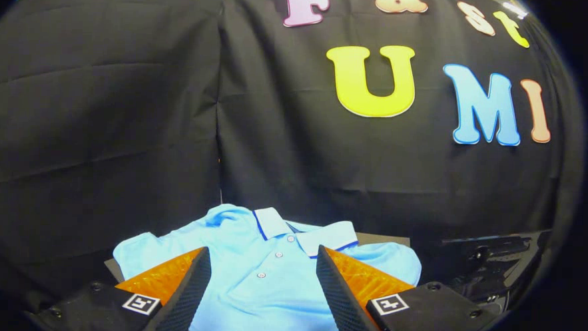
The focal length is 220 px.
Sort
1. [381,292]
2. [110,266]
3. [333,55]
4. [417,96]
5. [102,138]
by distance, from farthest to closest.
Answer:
[333,55], [417,96], [102,138], [110,266], [381,292]

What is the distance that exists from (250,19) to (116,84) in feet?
2.142

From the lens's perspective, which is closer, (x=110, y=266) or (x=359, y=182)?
(x=110, y=266)

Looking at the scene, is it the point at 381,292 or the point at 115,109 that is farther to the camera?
the point at 115,109

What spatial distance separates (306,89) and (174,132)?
525 mm

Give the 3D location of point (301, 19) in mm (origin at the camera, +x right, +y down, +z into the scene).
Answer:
(53, -698, 718)

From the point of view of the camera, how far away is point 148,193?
0.644 meters

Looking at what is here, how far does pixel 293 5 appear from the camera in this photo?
71.1 cm

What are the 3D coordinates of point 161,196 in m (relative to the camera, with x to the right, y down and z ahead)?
(-0.482, 0.131, 0.687)

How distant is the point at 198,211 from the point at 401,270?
2.616ft

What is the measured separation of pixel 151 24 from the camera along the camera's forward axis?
1.754 feet

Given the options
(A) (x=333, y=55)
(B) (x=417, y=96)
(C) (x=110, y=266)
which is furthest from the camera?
(A) (x=333, y=55)

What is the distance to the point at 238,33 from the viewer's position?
77.0 centimetres

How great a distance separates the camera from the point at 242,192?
881mm

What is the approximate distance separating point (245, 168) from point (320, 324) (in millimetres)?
764

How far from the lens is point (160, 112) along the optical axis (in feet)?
2.153

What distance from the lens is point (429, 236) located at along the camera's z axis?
0.644 m

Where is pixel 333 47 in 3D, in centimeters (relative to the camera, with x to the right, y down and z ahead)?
(16.6, -51.3, 71.1)

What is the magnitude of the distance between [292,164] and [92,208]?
767mm

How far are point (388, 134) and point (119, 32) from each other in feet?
3.486

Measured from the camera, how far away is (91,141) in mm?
465

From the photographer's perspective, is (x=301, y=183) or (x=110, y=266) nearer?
(x=110, y=266)

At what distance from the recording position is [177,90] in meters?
0.697
